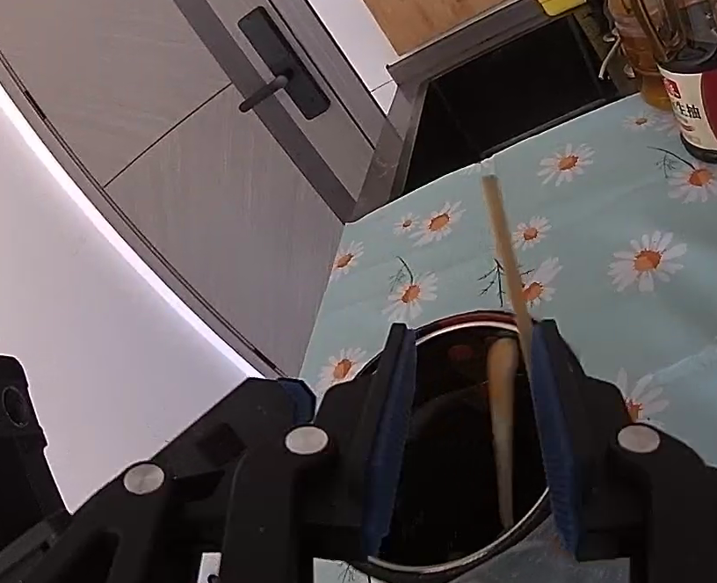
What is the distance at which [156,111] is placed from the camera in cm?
126.1

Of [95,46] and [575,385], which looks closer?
[575,385]

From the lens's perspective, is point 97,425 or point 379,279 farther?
point 97,425

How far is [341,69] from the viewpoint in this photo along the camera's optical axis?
109.5 cm

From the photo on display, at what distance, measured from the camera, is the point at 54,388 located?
1304 mm

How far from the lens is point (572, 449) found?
3.12 inches

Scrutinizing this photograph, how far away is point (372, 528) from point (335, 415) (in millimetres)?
24

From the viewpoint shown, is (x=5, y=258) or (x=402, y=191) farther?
(x=5, y=258)

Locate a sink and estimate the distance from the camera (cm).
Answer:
[519,82], 93.1 cm

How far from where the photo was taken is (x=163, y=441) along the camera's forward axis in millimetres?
1540

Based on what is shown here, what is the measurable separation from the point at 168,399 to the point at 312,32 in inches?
45.31

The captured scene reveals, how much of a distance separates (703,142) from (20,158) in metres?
1.67

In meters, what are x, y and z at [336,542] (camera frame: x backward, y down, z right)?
(-0.076, 0.038, -0.005)

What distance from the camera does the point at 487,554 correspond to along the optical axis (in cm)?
13.6

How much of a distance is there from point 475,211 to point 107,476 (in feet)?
4.28

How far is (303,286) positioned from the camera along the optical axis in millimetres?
1577

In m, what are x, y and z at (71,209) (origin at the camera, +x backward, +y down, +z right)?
(-1.486, -0.210, -0.897)

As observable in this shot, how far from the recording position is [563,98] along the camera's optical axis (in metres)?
0.93

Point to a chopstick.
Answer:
(508, 258)

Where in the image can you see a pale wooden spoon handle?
(502,416)
